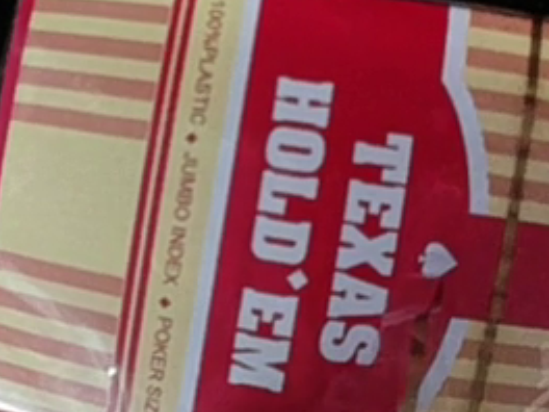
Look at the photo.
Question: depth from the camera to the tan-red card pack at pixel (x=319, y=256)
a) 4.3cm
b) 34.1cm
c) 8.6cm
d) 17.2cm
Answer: c

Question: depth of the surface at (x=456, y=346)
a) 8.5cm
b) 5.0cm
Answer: a

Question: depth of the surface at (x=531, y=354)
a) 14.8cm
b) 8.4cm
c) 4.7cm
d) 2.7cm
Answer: b

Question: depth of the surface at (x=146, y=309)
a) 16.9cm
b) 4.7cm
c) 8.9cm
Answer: c

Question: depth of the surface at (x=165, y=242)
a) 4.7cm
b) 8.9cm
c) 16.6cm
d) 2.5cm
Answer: b

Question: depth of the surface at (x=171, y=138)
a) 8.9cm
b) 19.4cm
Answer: a

